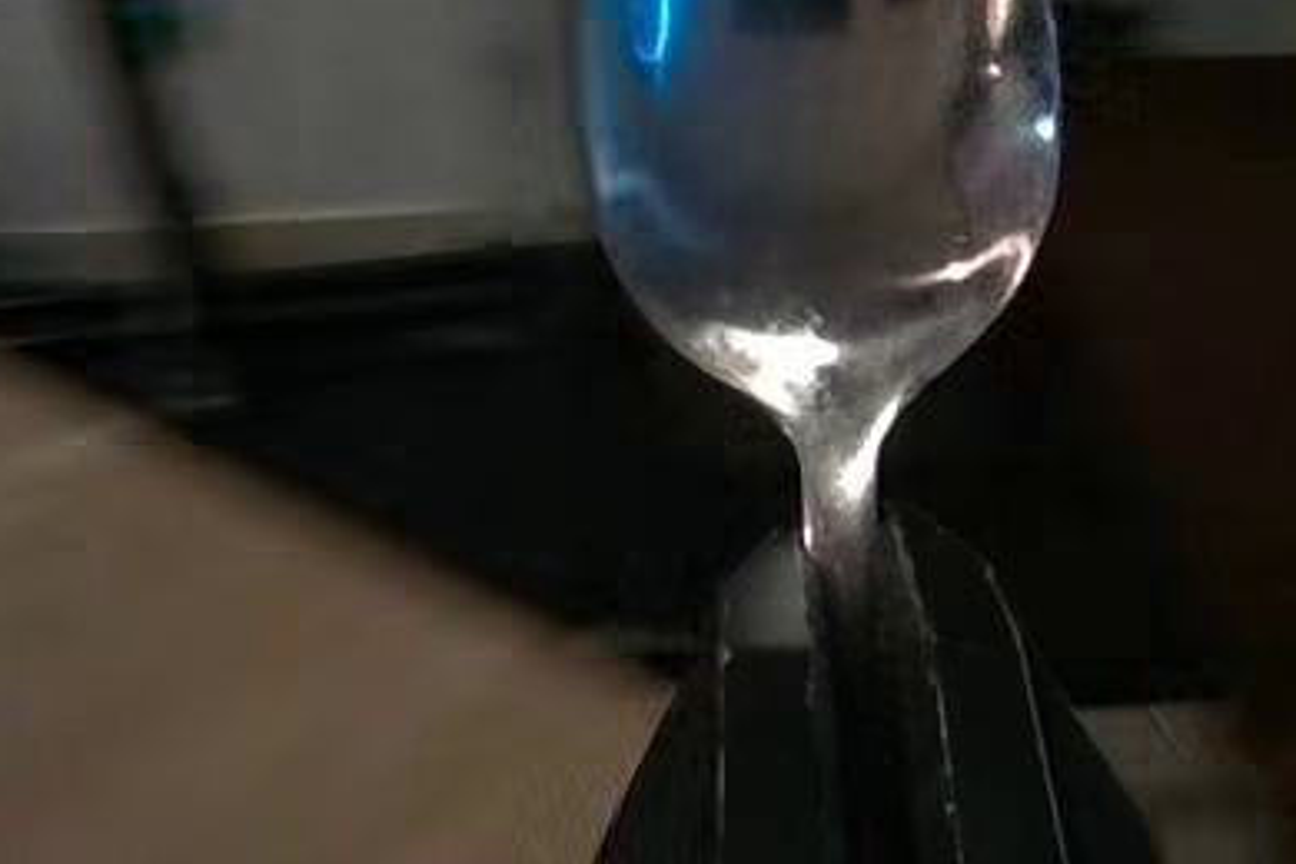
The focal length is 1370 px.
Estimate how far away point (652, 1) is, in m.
0.12
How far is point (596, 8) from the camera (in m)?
0.12
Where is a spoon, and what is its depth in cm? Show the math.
Location: (825, 94)
Edge pixels: (589, 134), (1058, 134)
Span in pixels = 1058 − 589 = 469 px
Real span ≈ 4.1 cm
Depth = focal length × real span / span in pixels = 1370 × 4.1 / 469 = 12.0 cm
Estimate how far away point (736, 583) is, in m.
0.10
